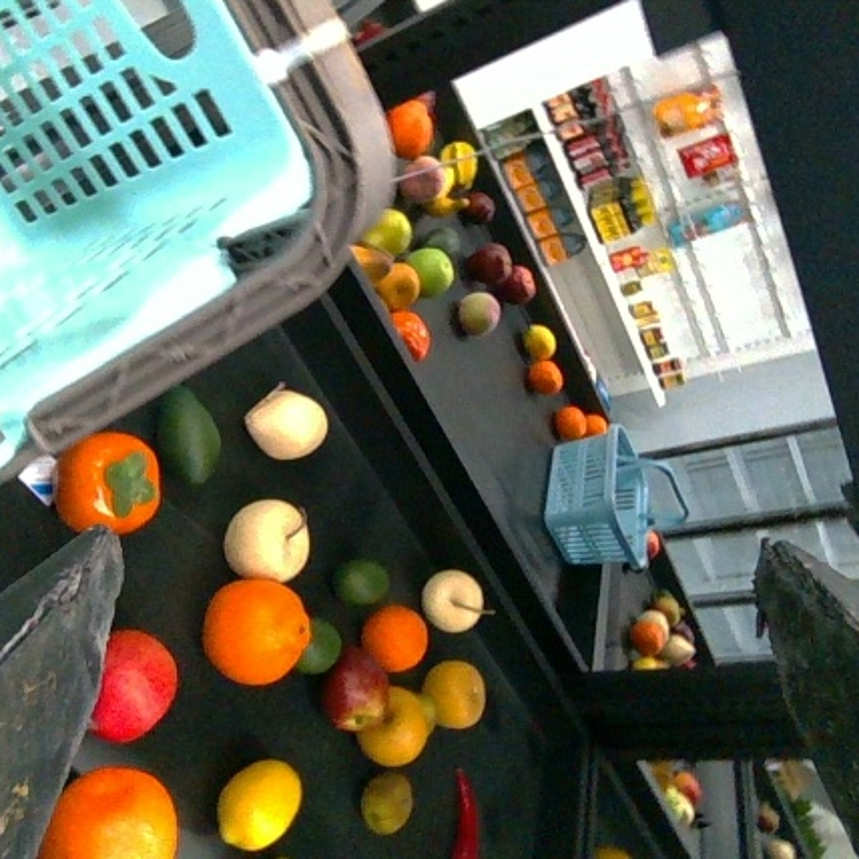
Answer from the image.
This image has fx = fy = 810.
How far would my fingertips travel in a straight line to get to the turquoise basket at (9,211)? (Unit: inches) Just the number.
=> 17.5
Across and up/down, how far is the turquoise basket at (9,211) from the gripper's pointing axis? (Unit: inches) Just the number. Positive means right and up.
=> [-8.5, -3.0]
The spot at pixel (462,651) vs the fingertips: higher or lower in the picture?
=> lower
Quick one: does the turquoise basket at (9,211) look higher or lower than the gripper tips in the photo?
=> higher
